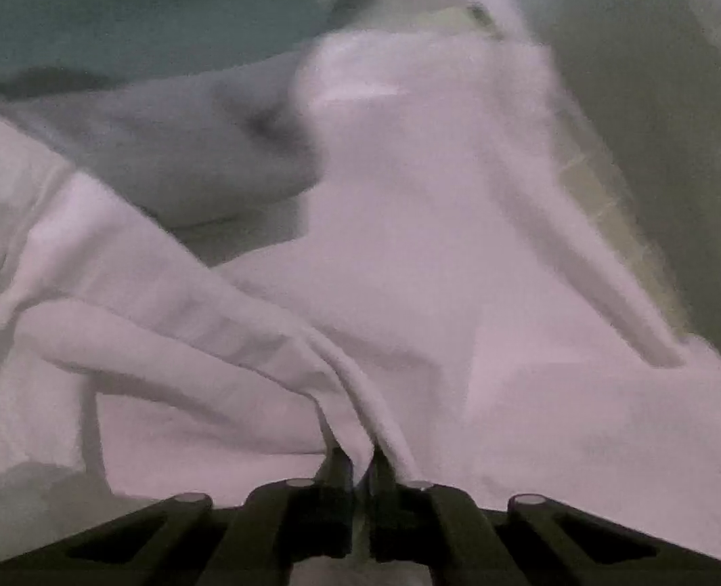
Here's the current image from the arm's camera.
The difference in camera distance, pixel [623, 7] minus pixel [58, 581], is 0.219 metres.
From the lens, pixel [144, 185] is about 0.151 metres away.
The distance between the lens and pixel [642, 16] is 0.266 metres.
Pixel [578, 23] sits 0.304 metres from the camera.
From pixel [144, 185] to pixel [623, 7] it is 0.321 metres.
